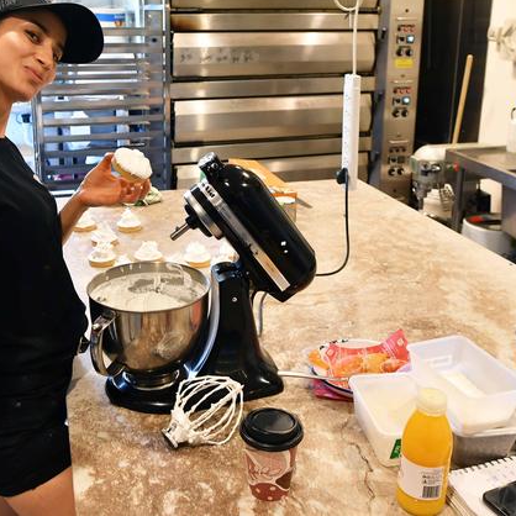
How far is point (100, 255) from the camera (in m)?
1.899
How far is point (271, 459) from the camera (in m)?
0.937
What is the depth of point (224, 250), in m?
1.943
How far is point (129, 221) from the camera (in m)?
2.219
